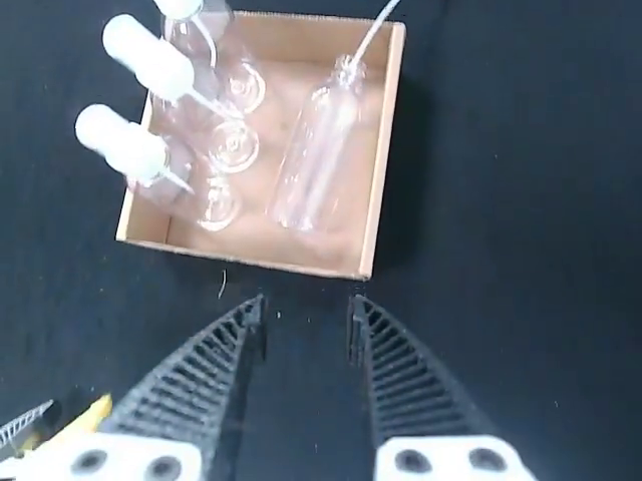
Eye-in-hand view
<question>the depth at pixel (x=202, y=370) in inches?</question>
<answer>Depth: 3.9 in.</answer>
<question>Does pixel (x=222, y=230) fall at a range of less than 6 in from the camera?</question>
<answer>no</answer>
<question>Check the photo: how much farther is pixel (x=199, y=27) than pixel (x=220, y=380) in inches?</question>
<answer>I'd say 5.9 in.</answer>
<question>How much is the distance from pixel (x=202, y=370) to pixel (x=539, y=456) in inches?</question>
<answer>That's roughly 10.2 in.</answer>
